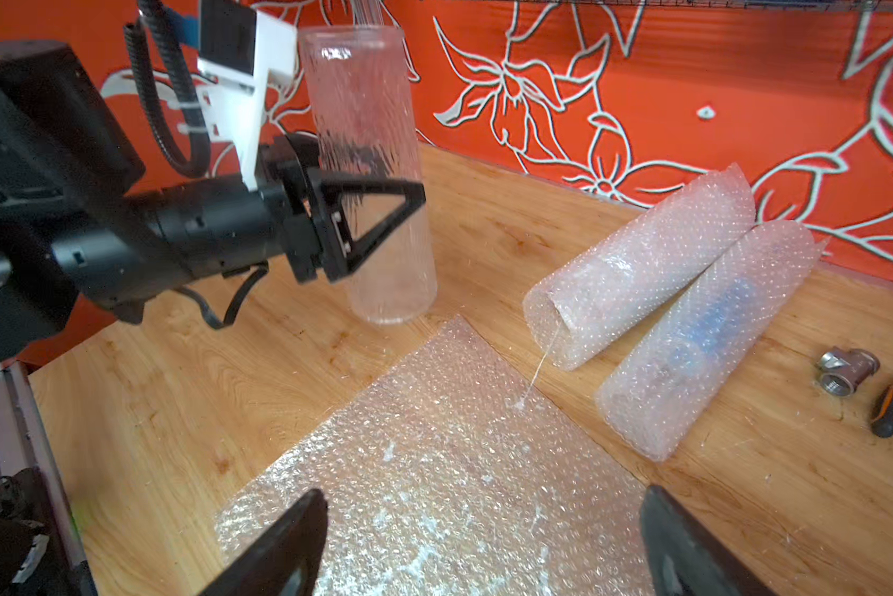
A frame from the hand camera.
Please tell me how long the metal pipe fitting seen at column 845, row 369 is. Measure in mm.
~55 millimeters
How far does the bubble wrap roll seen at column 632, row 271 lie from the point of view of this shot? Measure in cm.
~38.4 centimeters
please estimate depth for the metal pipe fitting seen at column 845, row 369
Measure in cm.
~34.9 centimeters
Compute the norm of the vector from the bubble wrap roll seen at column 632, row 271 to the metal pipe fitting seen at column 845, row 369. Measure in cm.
~21.8 centimeters
